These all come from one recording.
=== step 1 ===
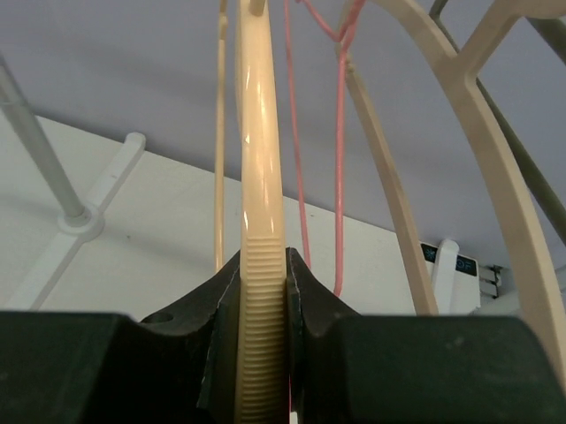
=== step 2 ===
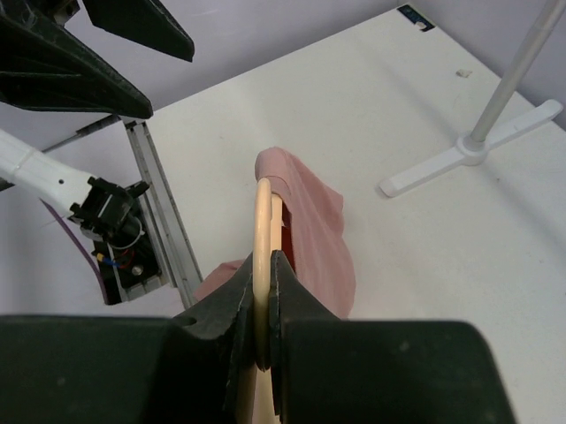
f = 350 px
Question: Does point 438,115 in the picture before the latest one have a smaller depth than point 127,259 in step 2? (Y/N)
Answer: Y

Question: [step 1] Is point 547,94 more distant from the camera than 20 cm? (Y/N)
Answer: Y

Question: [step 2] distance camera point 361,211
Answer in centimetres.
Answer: Around 60.5 cm

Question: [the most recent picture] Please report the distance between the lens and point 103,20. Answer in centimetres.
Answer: Around 23.1 cm

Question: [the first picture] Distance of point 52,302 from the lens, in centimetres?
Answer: Around 46.8 cm

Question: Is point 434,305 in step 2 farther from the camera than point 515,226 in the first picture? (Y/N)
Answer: Y

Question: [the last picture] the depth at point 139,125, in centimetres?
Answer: Around 78.8 cm

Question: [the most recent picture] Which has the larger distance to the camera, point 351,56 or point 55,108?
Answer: Point 351,56

